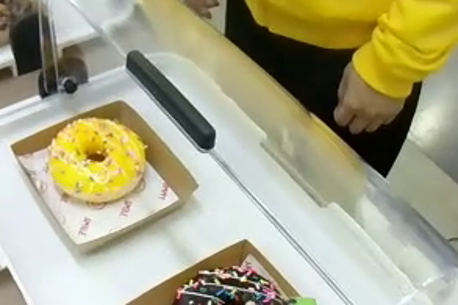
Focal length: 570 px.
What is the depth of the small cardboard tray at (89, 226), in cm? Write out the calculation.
True size ≈ 13.2 cm
Edge pixels: (43, 202), (163, 142)
Size in pixels = √((163 - 43)² + (202 - 142)²) = 134 px
Depth = focal length · true size / size in pixels = 570 · 13.2 / 134 = 56.1 cm
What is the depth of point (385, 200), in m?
0.363
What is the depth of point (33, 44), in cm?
65.1
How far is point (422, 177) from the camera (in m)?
1.644
